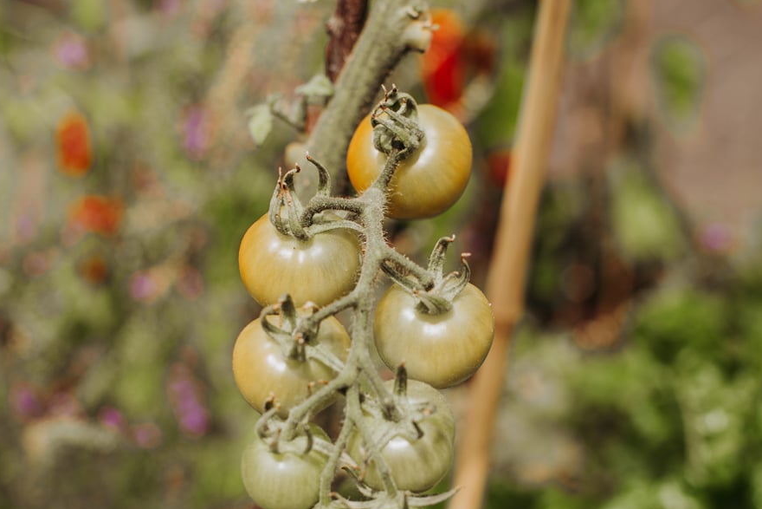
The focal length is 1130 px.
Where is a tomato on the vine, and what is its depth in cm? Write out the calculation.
Location: (420, 169)
Edges: (348, 174), (472, 159)
Span in the image = sqrt((472 - 348)^2 + (174 - 159)^2) = 125 px
True span ≈ 3.2 cm
Distance from the camera = focal length * true span / span in the image = 1130 * 3.2 / 125 = 28.9 cm
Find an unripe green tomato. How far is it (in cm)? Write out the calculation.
Location: (298, 264)
Edges: (238, 261), (359, 268)
Span in the image = sqrt((359 - 238)^2 + (268 - 261)^2) = 121 px
True span ≈ 3.0 cm
Distance from the camera = focal length * true span / span in the image = 1130 * 3.0 / 121 = 28.0 cm
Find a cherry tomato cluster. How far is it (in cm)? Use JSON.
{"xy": [339, 355], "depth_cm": 29.2}
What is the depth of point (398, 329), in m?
0.286
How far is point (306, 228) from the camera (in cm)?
27.2
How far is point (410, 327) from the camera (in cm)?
28.5
